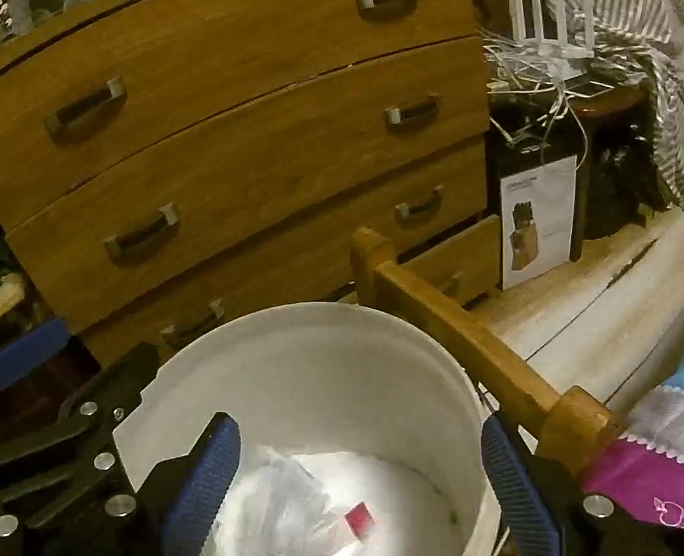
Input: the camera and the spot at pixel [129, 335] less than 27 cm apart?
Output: No.
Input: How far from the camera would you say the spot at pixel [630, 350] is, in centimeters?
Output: 77.9
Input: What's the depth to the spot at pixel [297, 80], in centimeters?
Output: 54.3
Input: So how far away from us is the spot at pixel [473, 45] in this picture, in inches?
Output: 25.1
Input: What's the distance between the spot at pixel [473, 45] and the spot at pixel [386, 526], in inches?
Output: 27.9
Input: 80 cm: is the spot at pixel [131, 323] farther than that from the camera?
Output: No.
